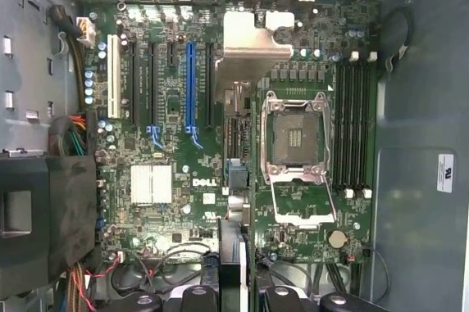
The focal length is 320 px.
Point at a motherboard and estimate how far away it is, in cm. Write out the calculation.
Location: (272, 157)
Edges: (97, 123), (373, 123)
Apparent span = 373 - 97 = 276 px
True span: about 30.2 cm
Depth = focal length * true span / apparent span = 320 * 30.2 / 276 = 35.0 cm
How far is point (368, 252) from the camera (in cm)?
36.2
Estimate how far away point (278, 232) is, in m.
0.36
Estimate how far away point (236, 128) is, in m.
0.35
